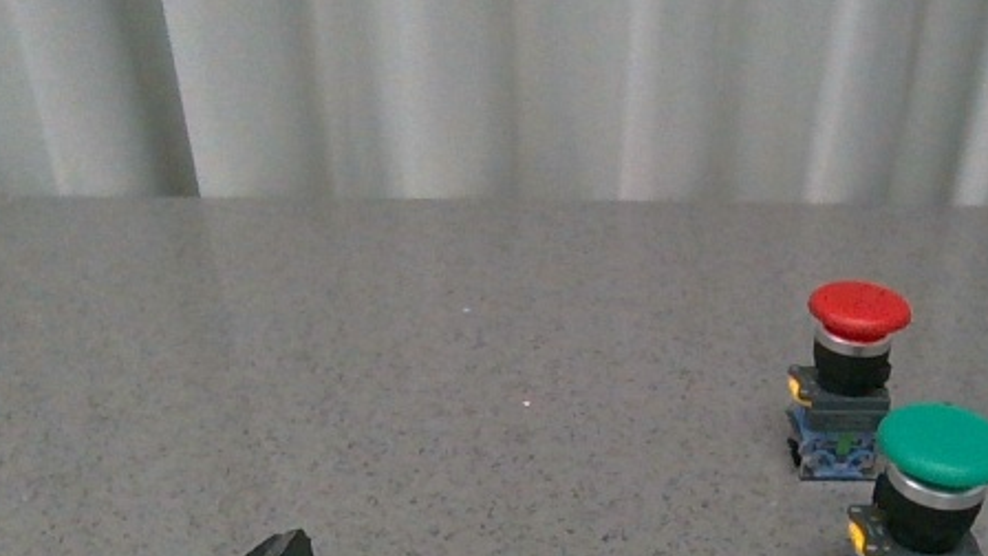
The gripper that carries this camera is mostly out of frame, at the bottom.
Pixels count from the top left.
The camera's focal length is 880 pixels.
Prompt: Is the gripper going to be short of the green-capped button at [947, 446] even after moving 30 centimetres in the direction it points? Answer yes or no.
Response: No.

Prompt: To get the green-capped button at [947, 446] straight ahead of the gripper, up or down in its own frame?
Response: Down.

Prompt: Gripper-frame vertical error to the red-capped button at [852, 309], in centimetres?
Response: 8.2 centimetres down.

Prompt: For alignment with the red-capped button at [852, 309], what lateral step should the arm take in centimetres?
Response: 9.9 centimetres right.

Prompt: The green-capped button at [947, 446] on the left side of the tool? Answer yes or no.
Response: No.

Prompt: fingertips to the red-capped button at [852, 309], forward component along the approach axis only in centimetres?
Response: 22.4 centimetres.

